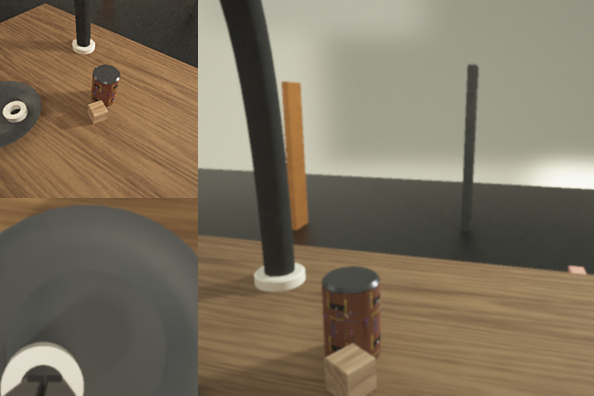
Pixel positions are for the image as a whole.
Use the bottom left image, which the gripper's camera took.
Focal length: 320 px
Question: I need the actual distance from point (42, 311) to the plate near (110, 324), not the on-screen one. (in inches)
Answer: 2.2 inches

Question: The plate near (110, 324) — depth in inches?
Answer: 10.1 inches

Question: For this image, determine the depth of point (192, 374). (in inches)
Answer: 10.3 inches

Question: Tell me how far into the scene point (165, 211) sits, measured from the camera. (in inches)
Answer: 10.6 inches

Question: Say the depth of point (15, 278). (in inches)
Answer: 9.4 inches

